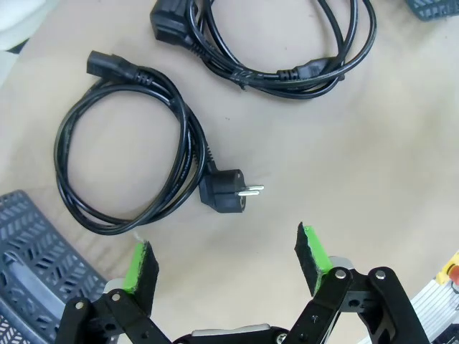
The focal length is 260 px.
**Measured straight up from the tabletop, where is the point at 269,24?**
0.0 centimeters

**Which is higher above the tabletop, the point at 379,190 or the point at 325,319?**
the point at 325,319

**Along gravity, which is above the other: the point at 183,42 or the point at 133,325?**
the point at 133,325

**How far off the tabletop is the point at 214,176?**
2.2 centimeters

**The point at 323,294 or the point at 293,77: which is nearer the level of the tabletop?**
the point at 293,77

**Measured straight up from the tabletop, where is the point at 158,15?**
3.4 centimeters

